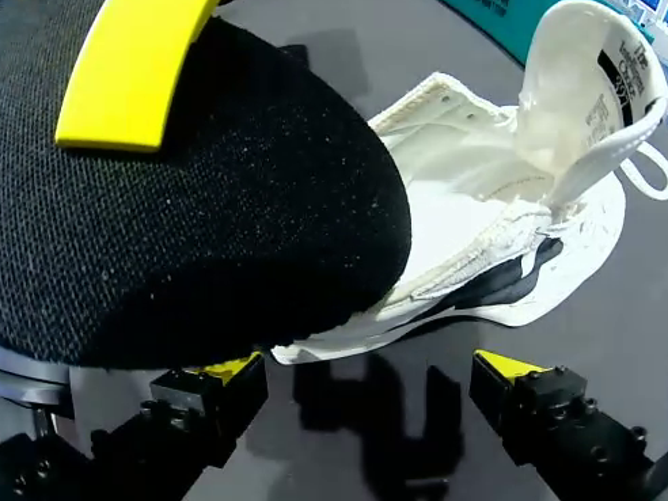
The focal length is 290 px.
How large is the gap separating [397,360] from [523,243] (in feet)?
0.36

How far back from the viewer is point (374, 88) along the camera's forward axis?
0.27 metres

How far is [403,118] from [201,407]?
0.397ft

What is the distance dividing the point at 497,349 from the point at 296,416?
136 millimetres

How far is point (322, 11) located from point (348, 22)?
94mm

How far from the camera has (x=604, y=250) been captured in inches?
4.92

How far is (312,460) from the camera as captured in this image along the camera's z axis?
146 millimetres

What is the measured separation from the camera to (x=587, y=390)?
5.02 inches

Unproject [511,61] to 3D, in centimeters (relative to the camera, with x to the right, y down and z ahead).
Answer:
(23.6, -26.8, 28.0)

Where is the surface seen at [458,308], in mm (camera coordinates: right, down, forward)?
(65, 31, 139)

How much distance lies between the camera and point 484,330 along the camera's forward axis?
0.16m

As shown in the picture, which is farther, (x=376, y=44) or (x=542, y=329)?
(x=376, y=44)

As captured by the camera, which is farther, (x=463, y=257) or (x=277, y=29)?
(x=277, y=29)

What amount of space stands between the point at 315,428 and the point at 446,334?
0.334 ft

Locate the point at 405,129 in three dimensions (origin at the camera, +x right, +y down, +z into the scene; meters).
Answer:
(0.028, -0.050, 0.109)

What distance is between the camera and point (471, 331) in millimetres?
164

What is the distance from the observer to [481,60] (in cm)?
28.2

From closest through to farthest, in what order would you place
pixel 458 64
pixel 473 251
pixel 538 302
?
pixel 473 251 → pixel 538 302 → pixel 458 64

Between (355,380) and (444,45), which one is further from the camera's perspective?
(444,45)

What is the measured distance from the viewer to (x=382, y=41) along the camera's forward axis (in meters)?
0.32

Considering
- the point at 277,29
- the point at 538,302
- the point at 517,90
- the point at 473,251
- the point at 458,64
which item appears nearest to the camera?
the point at 473,251

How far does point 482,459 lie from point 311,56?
1.477ft

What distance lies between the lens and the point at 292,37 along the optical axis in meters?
0.36
